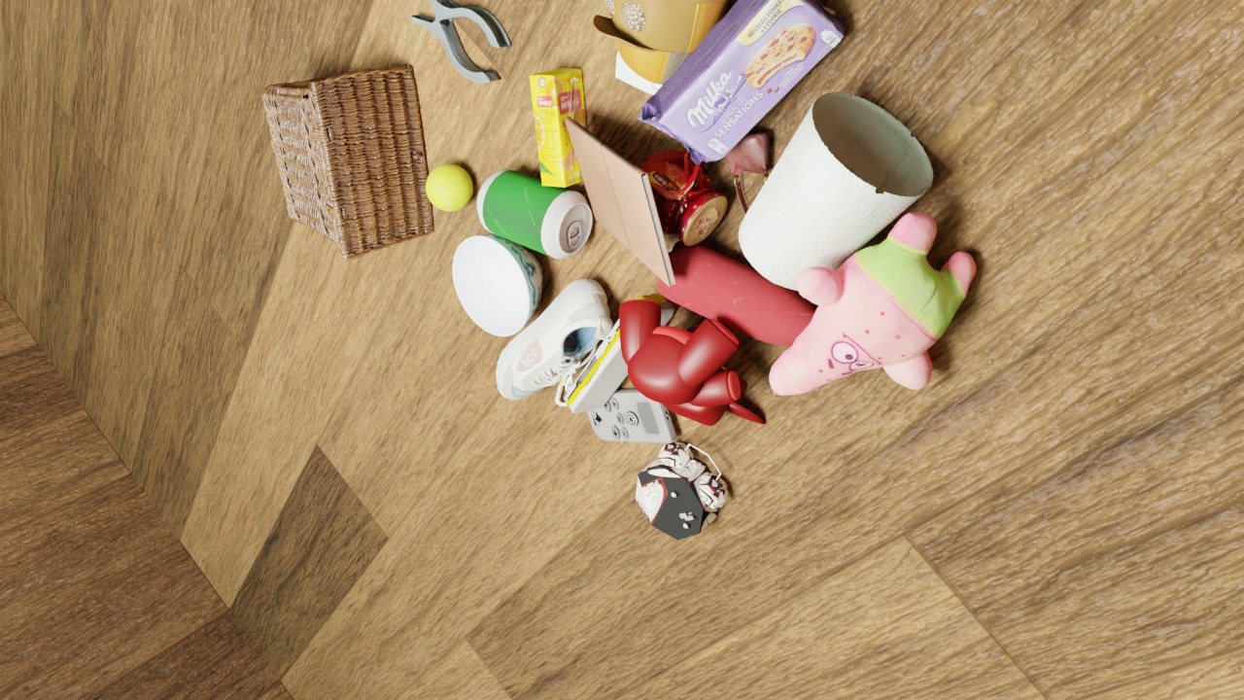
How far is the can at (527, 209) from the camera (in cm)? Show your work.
Edge pixels: (477, 194), (591, 232)
True span ≈ 15.6 cm
Span in the image = √((591 - 477)² + (232 - 194)²) = 120 px
Focal length ≈ 890 px
Depth = focal length · true span / span in the image = 890 · 15.6 / 120 = 115.7 cm
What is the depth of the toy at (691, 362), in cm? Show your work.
Edge pixels: (621, 304), (764, 422)
True span ≈ 22.2 cm
Span in the image = √((764 - 621)² + (422 - 304)²) = 185 px
Depth = focal length · true span / span in the image = 890 · 22.2 / 185 = 106.8 cm
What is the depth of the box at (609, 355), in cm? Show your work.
Edge pixels: (661, 295), (571, 411)
True span ≈ 19.1 cm
Span in the image = √((661 - 571)² + (411 - 295)²) = 147 px
Depth = focal length · true span / span in the image = 890 · 19.1 / 147 = 115.6 cm
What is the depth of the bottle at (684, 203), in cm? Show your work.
Edge pixels: (649, 156), (710, 234)
True span ≈ 11.2 cm
Span in the image = √((710 - 649)² + (234 - 156)²) = 99 px
Depth = focal length · true span / span in the image = 890 · 11.2 / 99 = 100.7 cm
